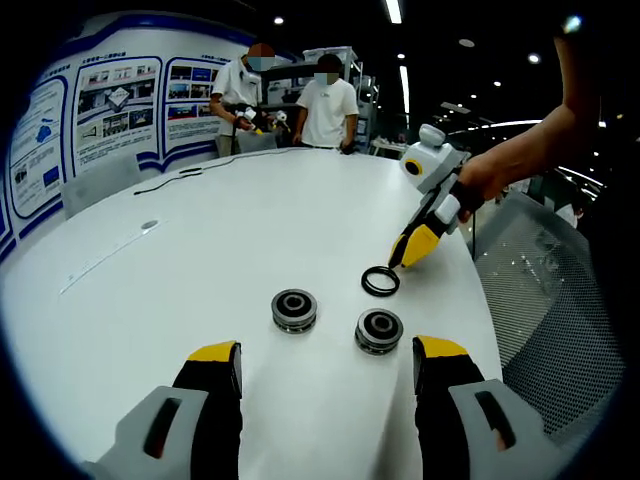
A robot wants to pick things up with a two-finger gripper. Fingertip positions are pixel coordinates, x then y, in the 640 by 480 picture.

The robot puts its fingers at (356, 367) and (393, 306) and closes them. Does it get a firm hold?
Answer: Yes

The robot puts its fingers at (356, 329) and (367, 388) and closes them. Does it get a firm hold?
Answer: No

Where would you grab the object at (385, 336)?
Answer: [[346, 321], [408, 345]]

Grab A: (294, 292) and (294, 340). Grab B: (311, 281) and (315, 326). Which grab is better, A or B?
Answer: A

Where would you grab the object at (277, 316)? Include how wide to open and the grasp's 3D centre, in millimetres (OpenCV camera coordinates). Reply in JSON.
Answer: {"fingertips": [[260, 314], [327, 313]], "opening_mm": 64, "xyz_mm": [-28, 66, 191]}

